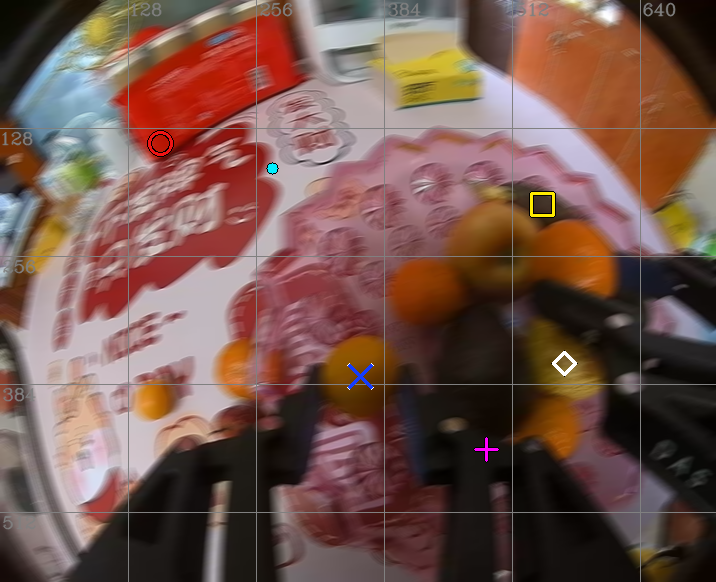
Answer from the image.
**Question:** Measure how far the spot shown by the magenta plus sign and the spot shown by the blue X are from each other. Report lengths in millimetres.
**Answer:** 52 millimetres

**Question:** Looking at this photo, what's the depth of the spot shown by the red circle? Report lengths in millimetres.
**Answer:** 284 millimetres

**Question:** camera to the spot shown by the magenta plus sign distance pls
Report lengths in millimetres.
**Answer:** 60 millimetres

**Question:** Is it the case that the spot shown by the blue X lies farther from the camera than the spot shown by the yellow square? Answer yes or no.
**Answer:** no

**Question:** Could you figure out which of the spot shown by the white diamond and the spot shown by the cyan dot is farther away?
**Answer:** the spot shown by the cyan dot

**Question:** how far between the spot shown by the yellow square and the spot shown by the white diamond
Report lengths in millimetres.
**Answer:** 100 millimetres

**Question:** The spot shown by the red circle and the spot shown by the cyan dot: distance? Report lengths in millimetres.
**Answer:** 232 millimetres

